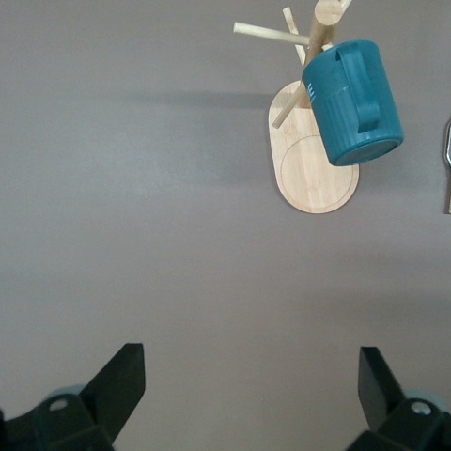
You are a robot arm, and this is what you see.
Which way and how far, horizontally and vertically, to line the fingers up with the dark teal ribbed cup at (352,104)? (Unit: m) Answer in a sentence.

Slide 0.079 m to the right and 0.159 m up.

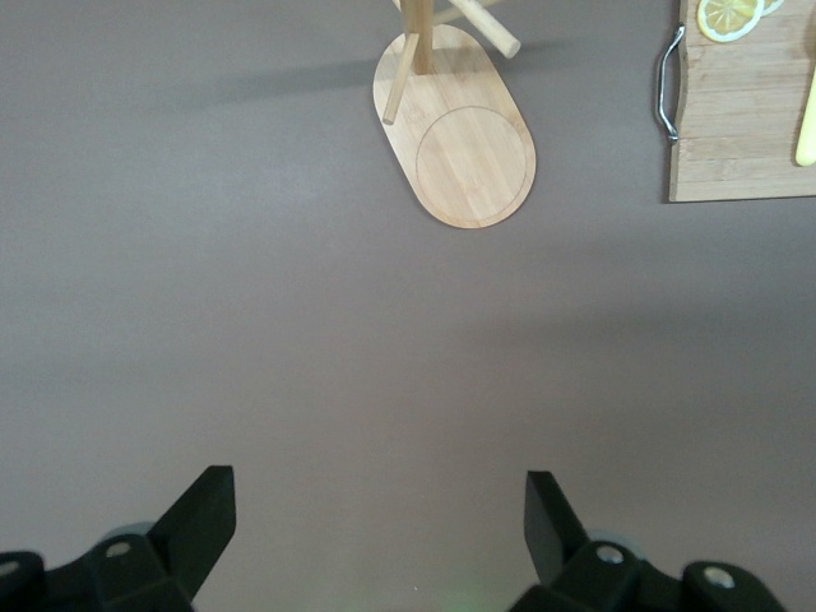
Which way and how far, horizontally and vertically, to line the fingers up with the rack at (472,142)? (Unit: m) Answer in a sentence.

Slide 0.074 m to the right and 0.211 m up.

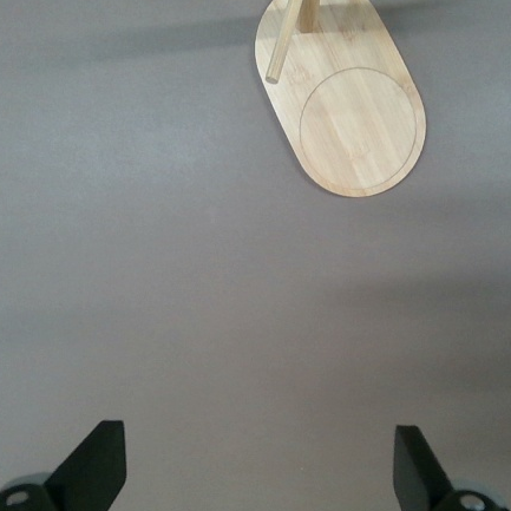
Which way and how far, horizontally and vertically, to line the fingers up with the mug stand at (351,113)? (Unit: m) Answer in a sentence.

Slide 0.073 m to the right and 0.202 m up.

